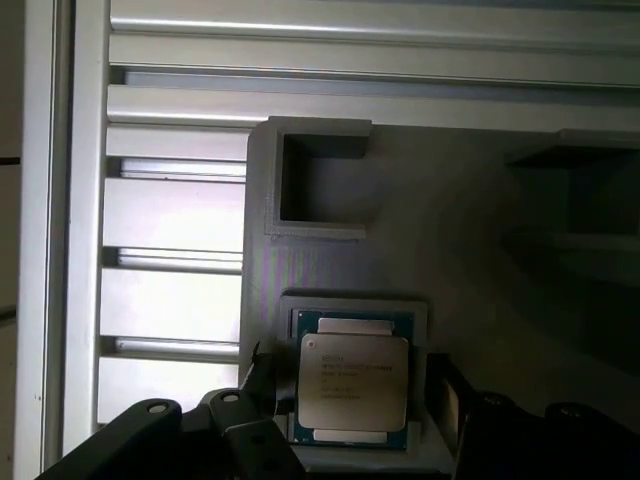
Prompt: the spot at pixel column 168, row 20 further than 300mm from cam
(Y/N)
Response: N

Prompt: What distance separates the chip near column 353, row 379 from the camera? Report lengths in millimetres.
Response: 151mm

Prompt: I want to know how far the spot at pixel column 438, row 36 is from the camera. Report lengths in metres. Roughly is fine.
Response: 0.17m

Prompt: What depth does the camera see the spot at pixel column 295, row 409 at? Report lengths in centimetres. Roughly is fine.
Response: 15cm

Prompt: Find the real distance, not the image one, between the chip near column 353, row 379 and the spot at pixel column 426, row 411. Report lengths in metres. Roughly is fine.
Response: 0.04m

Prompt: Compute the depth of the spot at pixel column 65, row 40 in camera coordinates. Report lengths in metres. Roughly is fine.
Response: 0.17m

